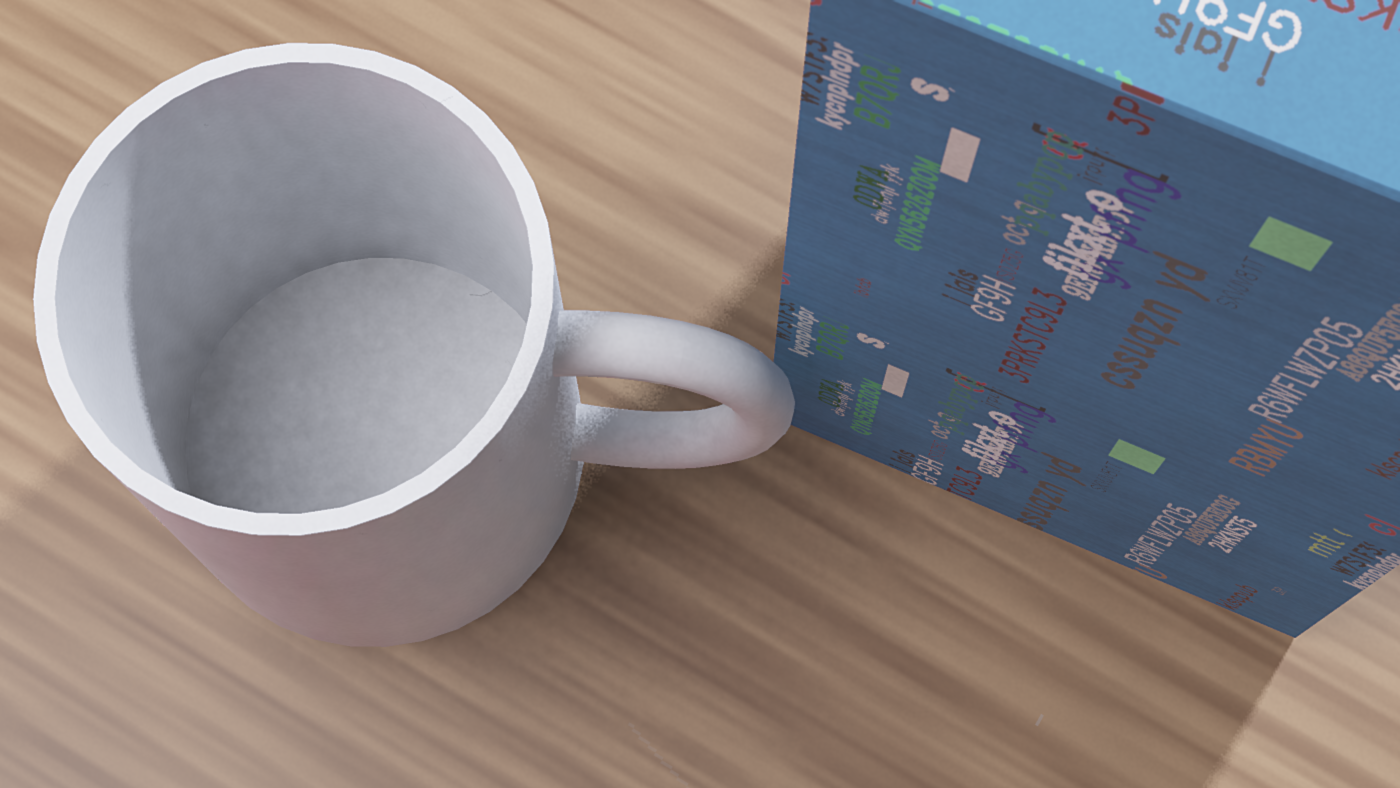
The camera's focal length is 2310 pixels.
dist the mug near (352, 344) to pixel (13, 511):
7cm
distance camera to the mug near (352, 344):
42cm
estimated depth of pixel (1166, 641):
41cm
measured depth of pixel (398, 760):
41cm
